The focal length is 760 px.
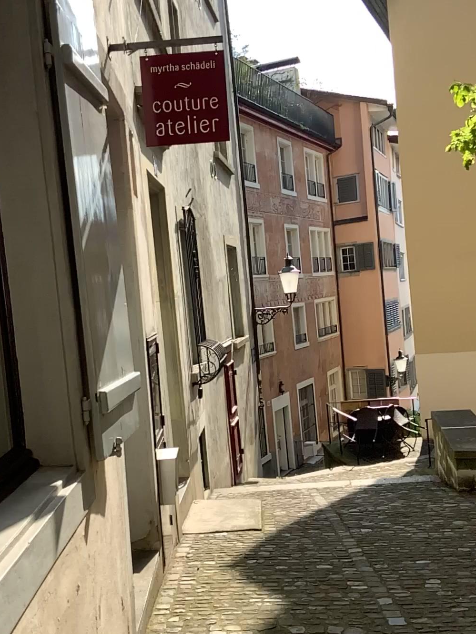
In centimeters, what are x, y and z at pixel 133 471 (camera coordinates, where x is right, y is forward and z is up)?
(-65, 471, -97)

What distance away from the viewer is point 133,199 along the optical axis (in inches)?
183

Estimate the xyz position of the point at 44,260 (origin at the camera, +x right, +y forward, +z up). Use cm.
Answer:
(-63, 246, 18)

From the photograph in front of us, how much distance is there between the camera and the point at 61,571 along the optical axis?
2.09 metres

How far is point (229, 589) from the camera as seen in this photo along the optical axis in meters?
4.35

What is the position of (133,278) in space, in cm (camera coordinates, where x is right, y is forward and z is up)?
(-64, 465, 24)

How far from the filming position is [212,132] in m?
4.08

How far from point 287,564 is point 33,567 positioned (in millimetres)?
3226

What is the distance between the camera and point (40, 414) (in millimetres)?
2457

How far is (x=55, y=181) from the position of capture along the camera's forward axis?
2.50 m

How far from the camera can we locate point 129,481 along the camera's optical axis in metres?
4.64

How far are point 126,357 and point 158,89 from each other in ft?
5.15

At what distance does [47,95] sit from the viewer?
2510mm

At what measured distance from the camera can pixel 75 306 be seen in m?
2.53
